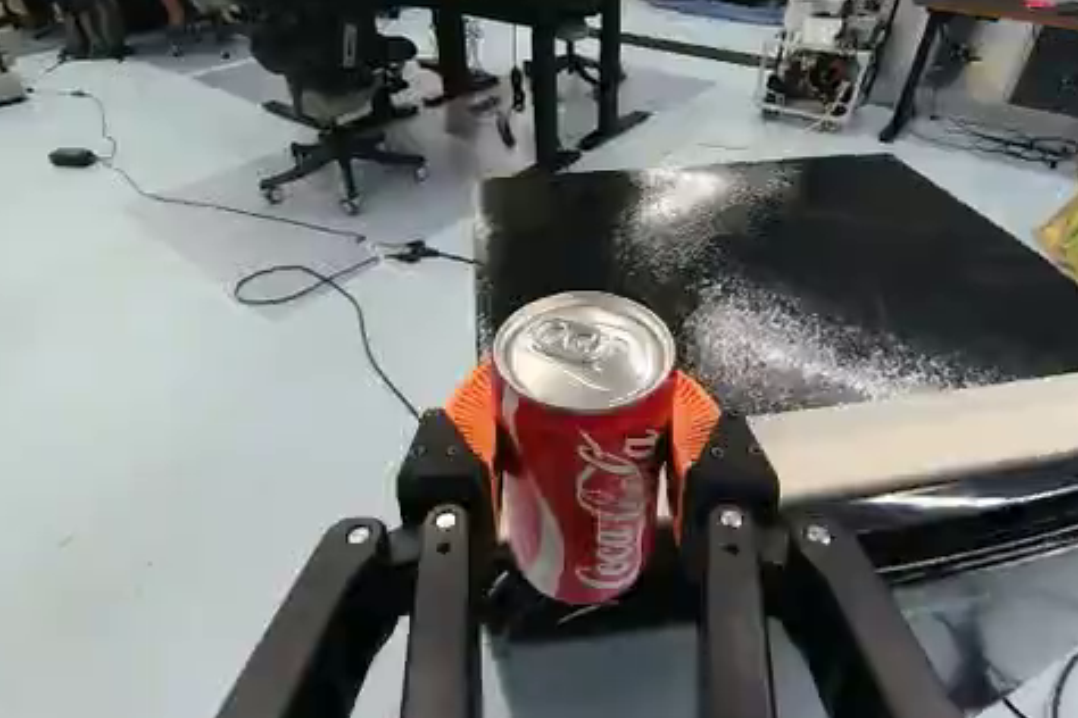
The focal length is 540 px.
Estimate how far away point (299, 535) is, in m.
1.060
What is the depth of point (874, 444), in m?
0.296
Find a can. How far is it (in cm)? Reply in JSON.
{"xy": [581, 357], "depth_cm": 16.1}
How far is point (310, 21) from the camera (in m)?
1.705
